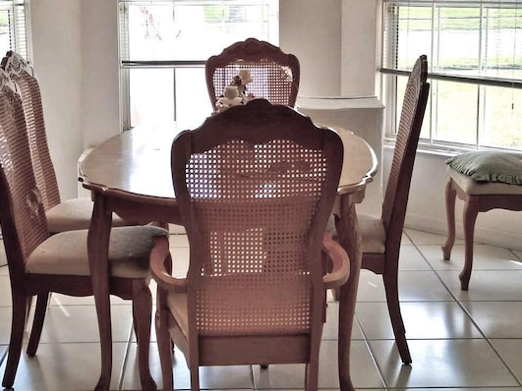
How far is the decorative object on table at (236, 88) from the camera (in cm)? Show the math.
Edges: (249, 71), (216, 111)
Actual size ≈ 20.6 cm
Size in the image = √((249 - 216)² + (111 - 71)²) = 52 px
Focal length ≈ 920 px
Distance from the camera = focal length × actual size / size in the image = 920 × 20.6 / 52 = 364.5 cm
